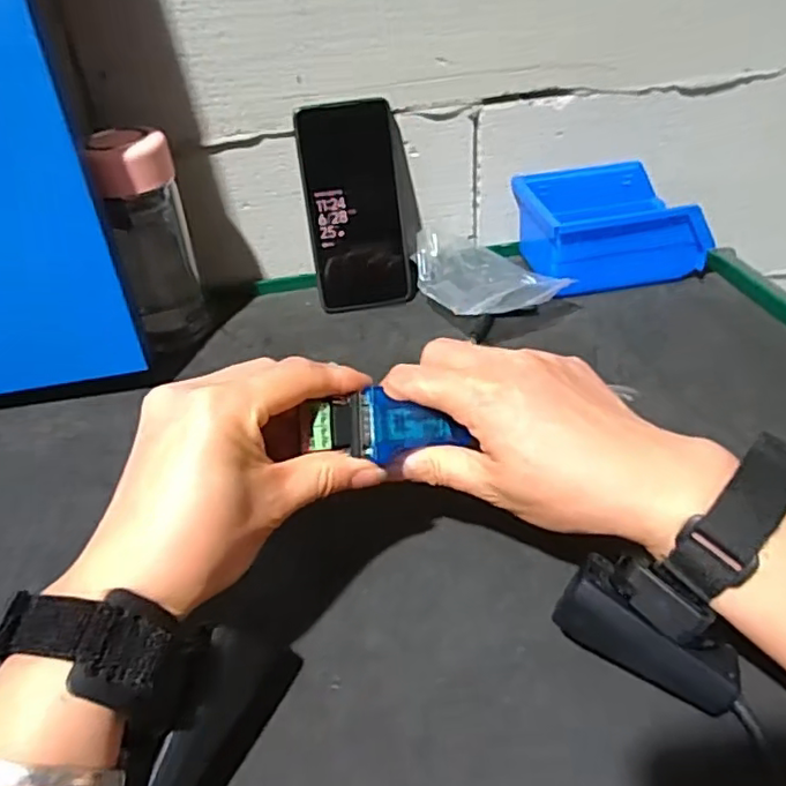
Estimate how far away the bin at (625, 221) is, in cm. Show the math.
Edge pixels: (519, 241), (704, 215)
Actual size ≈ 15.7 cm
Size in pixels = √((704 - 519)² + (241 - 215)²) = 187 px
Focal length ≈ 680 px
Distance from the camera = focal length · actual size / size in pixels = 680 · 15.7 / 187 = 57.1 cm
